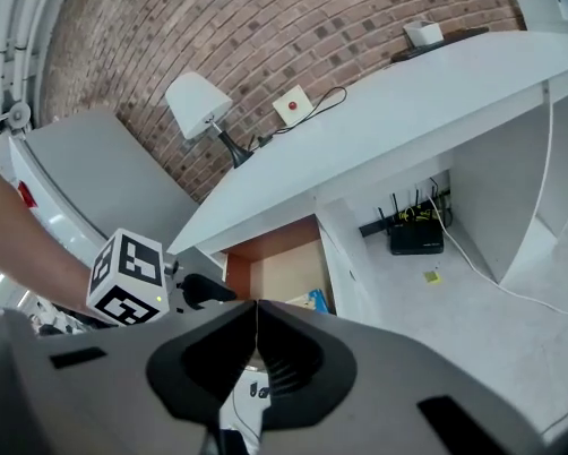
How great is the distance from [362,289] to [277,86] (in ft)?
2.51

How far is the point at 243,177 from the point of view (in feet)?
1.33

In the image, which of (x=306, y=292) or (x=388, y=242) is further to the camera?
(x=388, y=242)

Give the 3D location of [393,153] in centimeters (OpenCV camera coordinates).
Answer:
(15.2, -9.9, 20.7)

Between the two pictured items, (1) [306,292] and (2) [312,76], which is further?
(2) [312,76]

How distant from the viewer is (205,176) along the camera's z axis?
0.86 m

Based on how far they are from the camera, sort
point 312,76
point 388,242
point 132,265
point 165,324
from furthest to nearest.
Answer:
point 388,242, point 312,76, point 132,265, point 165,324

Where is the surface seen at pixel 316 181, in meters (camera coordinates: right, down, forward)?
(0.037, -0.051, 0.187)

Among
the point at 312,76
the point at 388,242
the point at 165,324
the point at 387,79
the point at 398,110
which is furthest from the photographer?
the point at 388,242

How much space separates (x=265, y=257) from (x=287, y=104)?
0.53 metres

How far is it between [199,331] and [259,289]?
430mm

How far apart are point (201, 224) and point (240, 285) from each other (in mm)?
220

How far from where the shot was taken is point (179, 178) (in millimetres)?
883

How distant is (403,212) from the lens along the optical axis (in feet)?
2.65

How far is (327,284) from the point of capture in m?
0.38

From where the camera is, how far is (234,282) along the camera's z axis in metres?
0.45

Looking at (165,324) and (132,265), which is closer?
(165,324)

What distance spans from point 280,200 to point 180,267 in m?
0.17

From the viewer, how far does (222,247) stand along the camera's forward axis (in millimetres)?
396

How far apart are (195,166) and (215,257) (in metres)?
0.65

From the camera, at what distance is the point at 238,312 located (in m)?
0.09

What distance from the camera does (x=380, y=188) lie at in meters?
0.70

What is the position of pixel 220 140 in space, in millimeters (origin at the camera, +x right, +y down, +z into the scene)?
(-301, -419, 728)
